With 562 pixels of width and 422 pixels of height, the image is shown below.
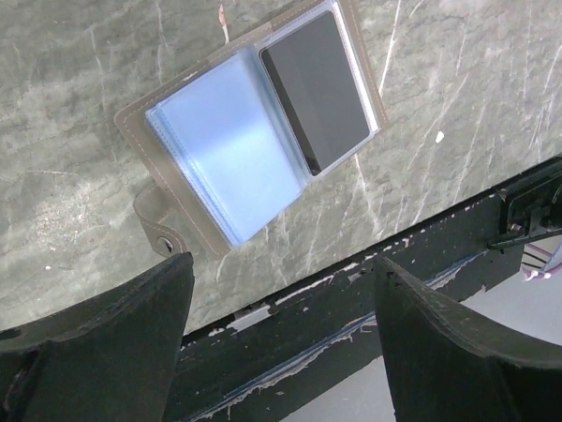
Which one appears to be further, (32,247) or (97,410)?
(32,247)

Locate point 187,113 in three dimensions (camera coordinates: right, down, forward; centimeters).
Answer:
(-4.7, -5.0, 21.0)

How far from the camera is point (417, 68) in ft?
0.976

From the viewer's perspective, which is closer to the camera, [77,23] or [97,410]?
[97,410]

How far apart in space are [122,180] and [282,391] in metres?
0.216

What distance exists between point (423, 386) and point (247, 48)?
0.622ft

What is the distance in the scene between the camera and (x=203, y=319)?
276 millimetres

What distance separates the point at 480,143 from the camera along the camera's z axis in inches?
14.41

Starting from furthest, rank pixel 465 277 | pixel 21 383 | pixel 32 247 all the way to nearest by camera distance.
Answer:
pixel 465 277, pixel 32 247, pixel 21 383

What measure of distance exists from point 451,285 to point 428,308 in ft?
1.154

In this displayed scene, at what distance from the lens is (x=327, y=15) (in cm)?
23.6

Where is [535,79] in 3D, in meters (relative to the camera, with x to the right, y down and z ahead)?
(0.244, -0.126, 0.375)

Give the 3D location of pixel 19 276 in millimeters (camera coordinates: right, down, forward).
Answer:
(-134, 33, 210)

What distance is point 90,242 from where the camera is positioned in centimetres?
22.2

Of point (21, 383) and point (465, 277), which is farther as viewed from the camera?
point (465, 277)

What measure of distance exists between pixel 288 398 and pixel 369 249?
0.466ft

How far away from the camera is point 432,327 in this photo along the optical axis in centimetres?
8.2

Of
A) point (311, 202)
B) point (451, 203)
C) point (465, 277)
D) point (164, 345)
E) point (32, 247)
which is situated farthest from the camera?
point (465, 277)

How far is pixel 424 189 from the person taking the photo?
13.64 inches

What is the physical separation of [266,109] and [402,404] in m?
0.174

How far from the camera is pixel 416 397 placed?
0.302 feet

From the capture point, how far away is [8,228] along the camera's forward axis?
0.201 m

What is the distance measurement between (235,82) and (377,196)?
0.505ft
